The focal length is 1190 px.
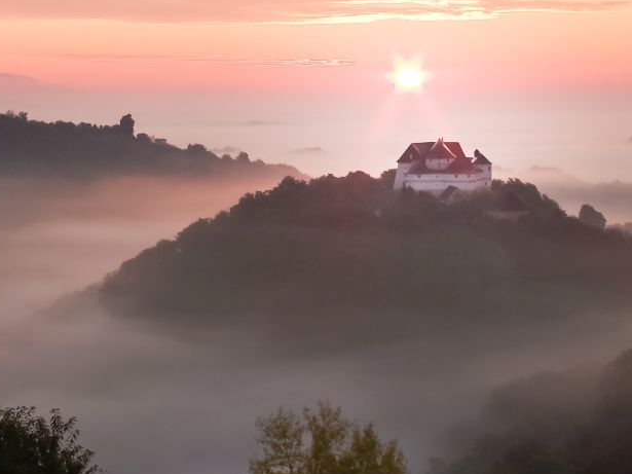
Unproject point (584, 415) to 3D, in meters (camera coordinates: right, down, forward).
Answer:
(17.03, 11.50, 80.78)

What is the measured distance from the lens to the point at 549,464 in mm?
66716

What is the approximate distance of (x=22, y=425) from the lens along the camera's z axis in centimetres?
2943

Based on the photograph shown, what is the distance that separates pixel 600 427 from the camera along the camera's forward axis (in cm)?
7380

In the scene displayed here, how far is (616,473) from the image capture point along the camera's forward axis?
2394 inches

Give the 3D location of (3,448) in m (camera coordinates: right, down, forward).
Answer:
(-7.67, 5.23, 28.79)

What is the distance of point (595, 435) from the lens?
72456mm

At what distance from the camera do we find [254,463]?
32.3 meters

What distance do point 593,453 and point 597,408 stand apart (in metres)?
11.9

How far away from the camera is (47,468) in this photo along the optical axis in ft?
93.1

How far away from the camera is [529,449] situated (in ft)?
247

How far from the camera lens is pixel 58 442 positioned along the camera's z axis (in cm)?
2957

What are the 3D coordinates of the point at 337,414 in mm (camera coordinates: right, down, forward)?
(550, 4955, 33910)
